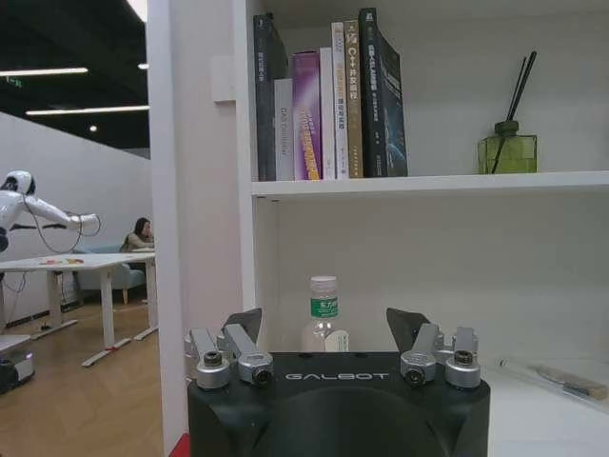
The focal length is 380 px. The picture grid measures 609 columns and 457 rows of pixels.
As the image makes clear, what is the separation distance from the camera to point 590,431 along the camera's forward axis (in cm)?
49.6

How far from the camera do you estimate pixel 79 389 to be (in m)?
2.38

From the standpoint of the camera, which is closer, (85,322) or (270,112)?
(270,112)

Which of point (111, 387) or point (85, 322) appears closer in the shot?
point (111, 387)

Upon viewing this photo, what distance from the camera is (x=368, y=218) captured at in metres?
0.75

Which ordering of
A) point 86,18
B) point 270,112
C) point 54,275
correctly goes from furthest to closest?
point 86,18
point 54,275
point 270,112

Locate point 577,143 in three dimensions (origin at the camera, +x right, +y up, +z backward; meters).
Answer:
(0.524, 0.175, -0.718)

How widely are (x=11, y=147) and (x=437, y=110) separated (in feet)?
15.52

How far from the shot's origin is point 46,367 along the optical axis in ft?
9.04

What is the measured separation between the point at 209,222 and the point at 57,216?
2100 mm

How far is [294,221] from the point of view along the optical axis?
29.96 inches

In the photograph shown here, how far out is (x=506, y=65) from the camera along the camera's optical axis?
0.72m

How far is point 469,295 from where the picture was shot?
2.437 feet

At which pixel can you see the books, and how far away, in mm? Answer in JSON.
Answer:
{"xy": [329, 100], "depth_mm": 568}

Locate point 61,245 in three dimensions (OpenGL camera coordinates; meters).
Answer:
(-2.808, -0.129, -4.273)

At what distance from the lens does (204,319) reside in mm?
795

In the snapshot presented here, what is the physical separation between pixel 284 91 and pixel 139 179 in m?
6.39

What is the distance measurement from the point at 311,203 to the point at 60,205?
4.44 m
